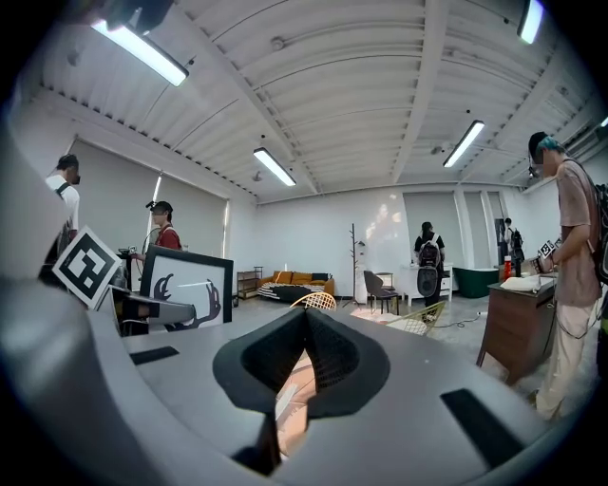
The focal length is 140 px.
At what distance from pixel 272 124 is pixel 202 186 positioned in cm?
234.4

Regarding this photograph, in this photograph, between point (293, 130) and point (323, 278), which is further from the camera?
point (323, 278)

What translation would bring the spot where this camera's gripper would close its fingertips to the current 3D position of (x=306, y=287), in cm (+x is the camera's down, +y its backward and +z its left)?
(109.8, -332.3, 0.6)

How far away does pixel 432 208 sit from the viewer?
322.6cm

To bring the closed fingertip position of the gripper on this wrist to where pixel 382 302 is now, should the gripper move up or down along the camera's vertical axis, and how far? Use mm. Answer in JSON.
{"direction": "down", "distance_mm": 988}

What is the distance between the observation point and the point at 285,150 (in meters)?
2.34

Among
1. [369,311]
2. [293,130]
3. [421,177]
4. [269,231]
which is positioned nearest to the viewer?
[293,130]

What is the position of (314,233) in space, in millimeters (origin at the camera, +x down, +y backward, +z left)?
(-164, -4179, -230)

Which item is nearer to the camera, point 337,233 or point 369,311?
point 369,311

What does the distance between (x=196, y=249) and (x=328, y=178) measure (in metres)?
3.80

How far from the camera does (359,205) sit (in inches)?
150.46

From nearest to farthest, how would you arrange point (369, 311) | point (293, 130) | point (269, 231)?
point (293, 130)
point (369, 311)
point (269, 231)

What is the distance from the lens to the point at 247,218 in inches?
177.14

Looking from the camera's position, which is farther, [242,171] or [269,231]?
[269,231]

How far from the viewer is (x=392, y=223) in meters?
3.45

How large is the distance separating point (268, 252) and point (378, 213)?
11.399 feet

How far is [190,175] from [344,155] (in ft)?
11.17

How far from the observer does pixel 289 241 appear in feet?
14.51

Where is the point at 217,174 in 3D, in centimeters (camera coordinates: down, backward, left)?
(-170.9, -326.6, 234.1)

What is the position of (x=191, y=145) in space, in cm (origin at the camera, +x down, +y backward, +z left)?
(-180.8, -207.2, 221.8)

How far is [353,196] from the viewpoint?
390.7 cm

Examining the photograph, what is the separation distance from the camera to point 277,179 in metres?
3.85

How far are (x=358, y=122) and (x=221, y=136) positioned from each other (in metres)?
2.32

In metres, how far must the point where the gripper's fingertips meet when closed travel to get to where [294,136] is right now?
2.82

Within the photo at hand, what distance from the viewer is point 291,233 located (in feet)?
14.57

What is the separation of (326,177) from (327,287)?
280.2 centimetres

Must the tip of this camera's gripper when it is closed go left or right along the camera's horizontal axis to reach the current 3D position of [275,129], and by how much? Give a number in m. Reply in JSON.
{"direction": "left", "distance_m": 0.478}
